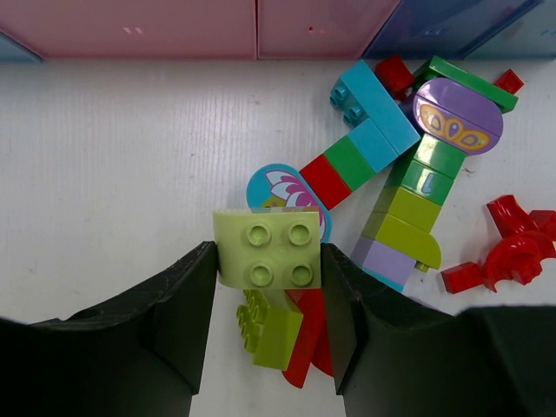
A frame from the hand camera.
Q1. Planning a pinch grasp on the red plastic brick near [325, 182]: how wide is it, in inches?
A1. 0.7 inches.

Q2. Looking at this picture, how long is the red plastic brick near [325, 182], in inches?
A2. 1.2 inches.

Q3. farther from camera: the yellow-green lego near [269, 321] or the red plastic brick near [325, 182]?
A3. The red plastic brick.

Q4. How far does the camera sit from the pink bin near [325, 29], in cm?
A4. 20.8 centimeters.

